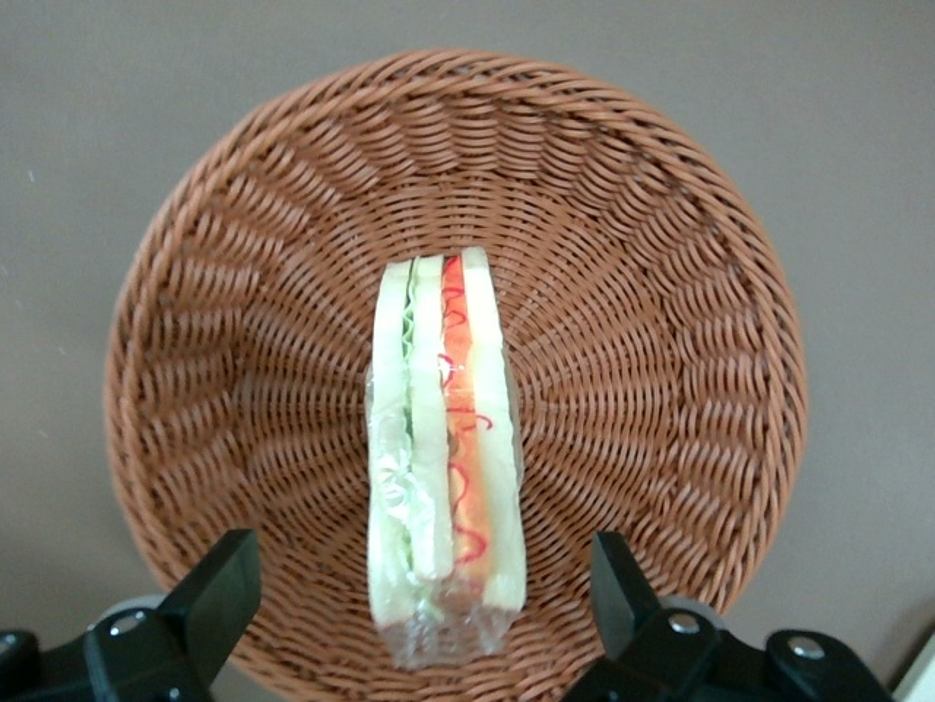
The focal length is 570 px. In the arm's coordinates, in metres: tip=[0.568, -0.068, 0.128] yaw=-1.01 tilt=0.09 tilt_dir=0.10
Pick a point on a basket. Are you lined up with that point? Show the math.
Basket: pixel (643, 293)
Going straight down, the gripper lands at: (430, 525)
Error right in the picture ≈ 0.103 m
Error up in the picture ≈ 0.074 m
Picture right, in the arm's axes = (cos(yaw), sin(yaw)) = (cos(-1.01), sin(-1.01)) = (0.532, -0.847)
Picture up, in the arm's axes = (-sin(yaw), cos(yaw)) = (0.847, 0.532)
Move = error right · picture right + error up · picture up = 0.103 · (0.532, -0.847) + 0.074 · (0.847, 0.532) = (0.117, -0.048) m
Target = tip + move = (0.568, -0.068) + (0.117, -0.048) = (0.685, -0.116) m
Length of the move = √(0.117² + (-0.048)²) = 0.126 m
Lined up (within 0.02 m)? 0.126 ≥ 0.02, so no
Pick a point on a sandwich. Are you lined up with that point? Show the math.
Sandwich: pixel (443, 461)
Going straight down, the gripper lands at: (430, 525)
Error right in the picture ≈ 0.004 m
Error up in the picture ≈ 0.018 m
Picture right, in the arm's axes = (cos(yaw), sin(yaw)) = (cos(-1.01), sin(-1.01)) = (0.532, -0.847)
Picture up, in the arm's axes = (-sin(yaw), cos(yaw)) = (0.847, 0.532)
Move = error right · picture right + error up · picture up = 0.004 · (0.532, -0.847) + 0.018 · (0.847, 0.532) = (0.017, 0.006) m
Target = tip + move = (0.568, -0.068) + (0.017, 0.006) = (0.585, -0.062) m
Length of the move = √(0.017² + 0.006²) = 0.018 m
Lined up (within 0.02 m)? 0.018 < 0.02, so yes
